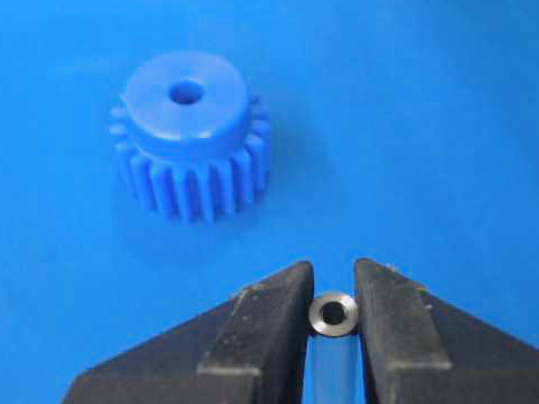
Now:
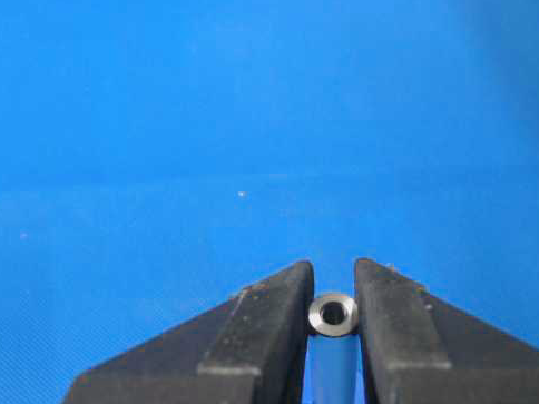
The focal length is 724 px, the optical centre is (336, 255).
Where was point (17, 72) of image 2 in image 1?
out of view
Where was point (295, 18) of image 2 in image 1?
out of view
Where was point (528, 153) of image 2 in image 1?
out of view
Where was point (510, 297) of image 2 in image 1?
[361, 51]
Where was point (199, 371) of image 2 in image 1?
on the gripper
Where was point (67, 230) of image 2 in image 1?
[4, 21]
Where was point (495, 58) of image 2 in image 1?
out of view
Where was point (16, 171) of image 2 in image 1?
out of view
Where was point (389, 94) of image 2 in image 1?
out of view
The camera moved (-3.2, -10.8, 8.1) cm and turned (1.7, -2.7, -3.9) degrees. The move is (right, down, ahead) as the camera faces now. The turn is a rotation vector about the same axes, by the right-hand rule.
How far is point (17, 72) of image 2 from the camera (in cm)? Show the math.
Same point in image 1: out of view, so can't triangulate
Depth by eye ≈ 34.8 cm
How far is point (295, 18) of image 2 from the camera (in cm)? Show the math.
Same point in image 1: out of view, so can't triangulate
Depth by eye ≈ 38.6 cm
